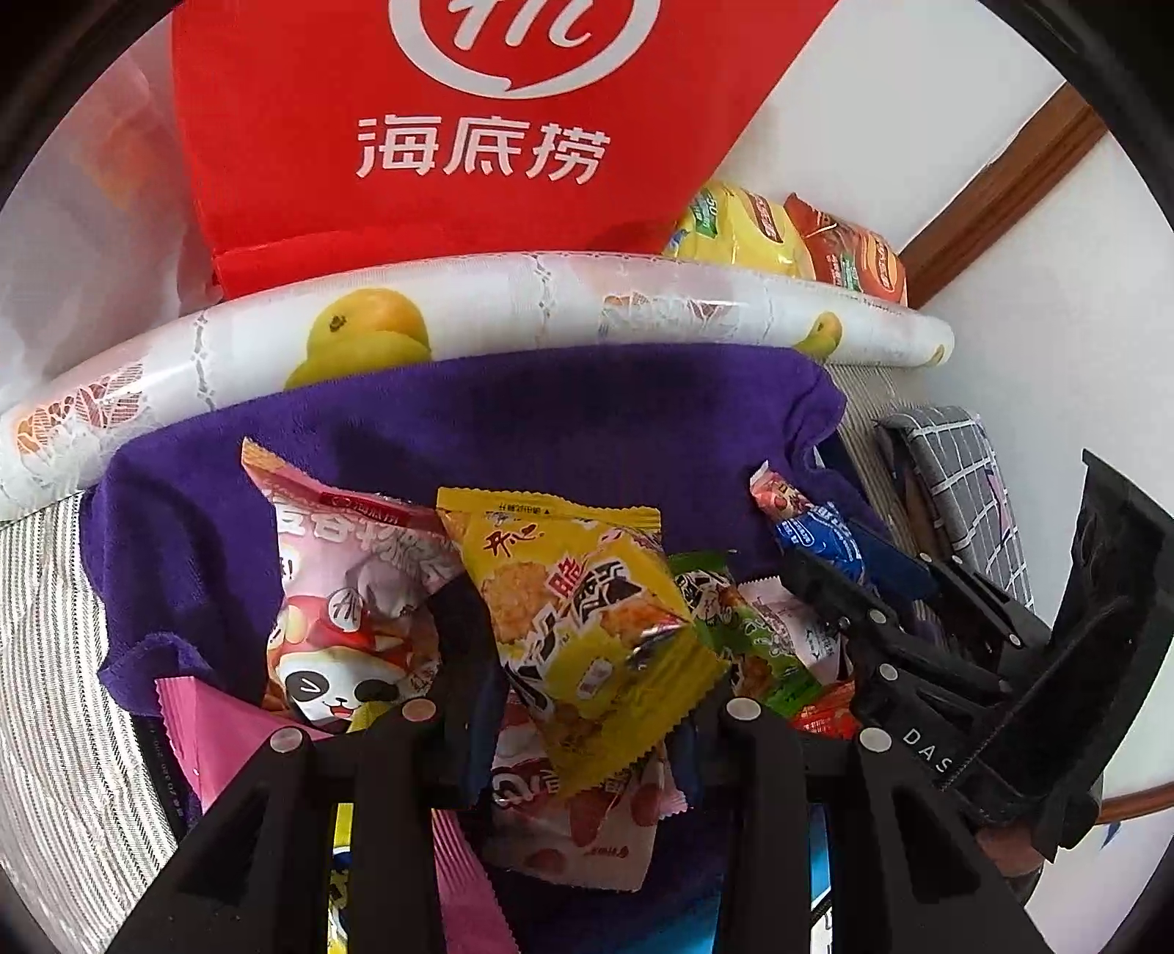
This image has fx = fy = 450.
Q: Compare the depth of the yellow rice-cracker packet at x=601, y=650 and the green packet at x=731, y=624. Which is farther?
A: green packet
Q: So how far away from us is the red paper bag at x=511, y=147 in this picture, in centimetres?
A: 12.8
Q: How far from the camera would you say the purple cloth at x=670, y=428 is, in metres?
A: 0.204
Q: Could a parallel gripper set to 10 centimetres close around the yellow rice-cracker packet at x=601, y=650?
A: yes
